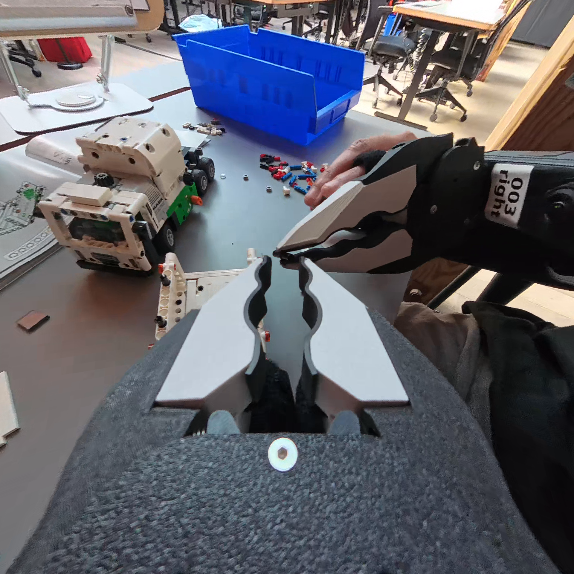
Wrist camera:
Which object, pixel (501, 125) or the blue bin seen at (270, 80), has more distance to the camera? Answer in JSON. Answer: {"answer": "pixel (501, 125)"}
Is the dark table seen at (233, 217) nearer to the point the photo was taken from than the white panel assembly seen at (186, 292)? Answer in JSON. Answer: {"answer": false}
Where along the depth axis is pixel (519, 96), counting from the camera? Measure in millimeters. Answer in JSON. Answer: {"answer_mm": 611}
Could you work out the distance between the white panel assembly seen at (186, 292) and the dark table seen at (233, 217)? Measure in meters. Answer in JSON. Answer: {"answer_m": 0.133}
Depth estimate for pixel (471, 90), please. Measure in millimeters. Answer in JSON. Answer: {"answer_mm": 3147}
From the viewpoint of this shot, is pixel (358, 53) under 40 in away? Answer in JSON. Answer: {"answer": true}
